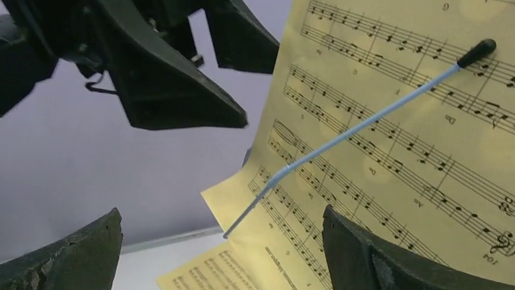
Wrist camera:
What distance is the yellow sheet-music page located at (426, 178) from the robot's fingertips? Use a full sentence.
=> Measured at the fingertips, my distance to the yellow sheet-music page located at (426, 178) is 97 millimetres.
